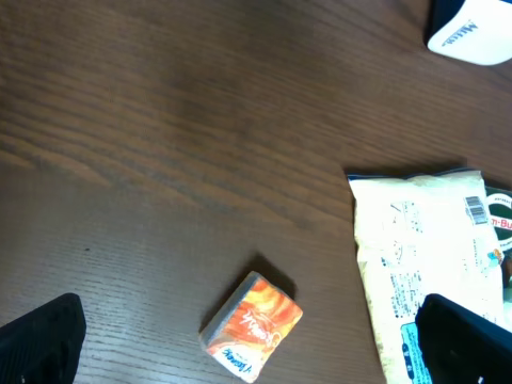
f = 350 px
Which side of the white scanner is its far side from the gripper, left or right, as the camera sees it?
Right
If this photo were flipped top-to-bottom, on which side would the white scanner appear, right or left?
Right
